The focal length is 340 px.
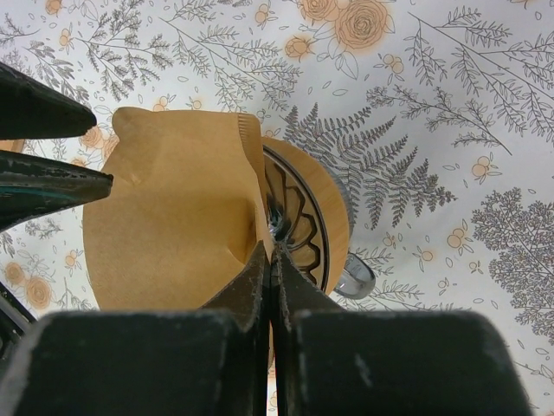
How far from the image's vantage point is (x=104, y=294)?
0.17 meters

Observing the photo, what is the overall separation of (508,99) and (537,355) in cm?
20.4

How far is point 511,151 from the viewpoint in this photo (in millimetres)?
261

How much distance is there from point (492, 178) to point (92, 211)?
280 mm

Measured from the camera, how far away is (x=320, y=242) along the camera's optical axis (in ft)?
0.47

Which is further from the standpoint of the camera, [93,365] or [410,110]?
[410,110]

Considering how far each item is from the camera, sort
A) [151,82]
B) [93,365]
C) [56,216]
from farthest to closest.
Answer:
1. [56,216]
2. [151,82]
3. [93,365]

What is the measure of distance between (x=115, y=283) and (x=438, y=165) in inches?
9.80

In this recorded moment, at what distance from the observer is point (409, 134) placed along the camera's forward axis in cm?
27.9

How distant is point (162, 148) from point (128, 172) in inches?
0.79

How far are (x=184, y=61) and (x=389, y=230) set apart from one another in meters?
0.25

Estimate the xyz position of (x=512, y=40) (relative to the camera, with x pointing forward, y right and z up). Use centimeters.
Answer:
(25.4, 17.9, 12.8)

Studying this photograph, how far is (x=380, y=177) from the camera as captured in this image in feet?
0.94

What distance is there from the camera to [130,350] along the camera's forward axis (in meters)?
0.03

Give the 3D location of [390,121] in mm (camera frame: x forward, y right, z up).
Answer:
(282, 96, 73)

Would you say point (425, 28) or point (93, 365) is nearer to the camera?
point (93, 365)

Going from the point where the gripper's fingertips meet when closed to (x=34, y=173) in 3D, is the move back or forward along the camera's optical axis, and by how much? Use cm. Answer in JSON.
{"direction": "back", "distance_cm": 5.4}

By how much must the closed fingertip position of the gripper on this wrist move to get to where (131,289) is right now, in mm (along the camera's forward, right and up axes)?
(17, -69, -22)

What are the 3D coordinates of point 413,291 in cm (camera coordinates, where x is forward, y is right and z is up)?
(28.9, 11.8, -7.1)

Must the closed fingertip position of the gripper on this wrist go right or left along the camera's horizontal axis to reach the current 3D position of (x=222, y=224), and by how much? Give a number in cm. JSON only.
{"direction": "left", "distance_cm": 2.4}

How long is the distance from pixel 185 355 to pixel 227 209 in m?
0.13

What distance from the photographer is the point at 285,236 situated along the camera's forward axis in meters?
0.15

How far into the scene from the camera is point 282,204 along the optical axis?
0.485 feet

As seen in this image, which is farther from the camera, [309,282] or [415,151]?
[415,151]

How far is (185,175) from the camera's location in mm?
150

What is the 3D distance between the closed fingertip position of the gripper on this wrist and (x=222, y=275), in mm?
37

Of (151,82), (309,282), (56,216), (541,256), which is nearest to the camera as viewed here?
(309,282)
